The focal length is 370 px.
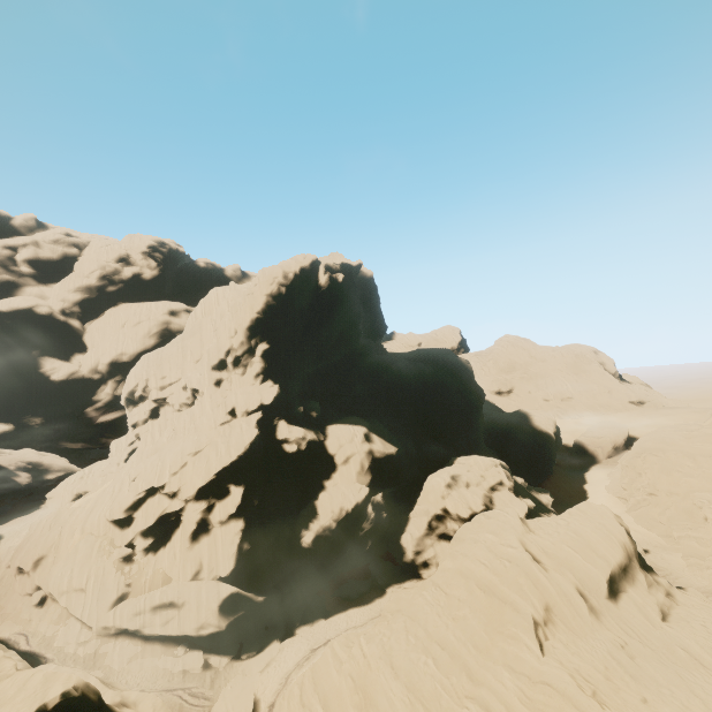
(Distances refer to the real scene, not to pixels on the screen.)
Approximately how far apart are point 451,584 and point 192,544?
27.6 meters

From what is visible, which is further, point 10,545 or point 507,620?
point 10,545

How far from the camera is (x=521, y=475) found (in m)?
64.7

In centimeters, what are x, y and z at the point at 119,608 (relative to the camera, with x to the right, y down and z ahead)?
(-2265, 2422, 3550)

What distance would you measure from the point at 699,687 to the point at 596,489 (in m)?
47.5

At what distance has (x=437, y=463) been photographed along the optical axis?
56.1 m

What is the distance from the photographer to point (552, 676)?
17571 millimetres

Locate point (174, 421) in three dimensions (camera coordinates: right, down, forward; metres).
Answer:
(-27.59, 9.95, 56.21)

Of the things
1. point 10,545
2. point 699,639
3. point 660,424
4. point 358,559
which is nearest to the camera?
point 699,639

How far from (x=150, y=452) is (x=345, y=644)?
1493 inches

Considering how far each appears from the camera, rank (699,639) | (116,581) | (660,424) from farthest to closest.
(660,424) → (116,581) → (699,639)

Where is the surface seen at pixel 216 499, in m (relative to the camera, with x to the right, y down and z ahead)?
(-15.10, 15.50, 39.88)

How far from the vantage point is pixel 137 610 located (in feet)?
115

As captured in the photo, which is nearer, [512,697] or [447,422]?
[512,697]

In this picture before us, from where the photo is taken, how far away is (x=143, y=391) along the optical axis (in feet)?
202

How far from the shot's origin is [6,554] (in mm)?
45747

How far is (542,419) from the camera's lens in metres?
70.5

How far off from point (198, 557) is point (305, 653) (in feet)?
46.2

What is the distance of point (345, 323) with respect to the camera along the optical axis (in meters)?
57.8

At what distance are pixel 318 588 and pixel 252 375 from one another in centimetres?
2677

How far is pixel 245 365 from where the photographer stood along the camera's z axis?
50.9m

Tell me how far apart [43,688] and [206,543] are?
18836 mm

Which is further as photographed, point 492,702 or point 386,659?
point 386,659
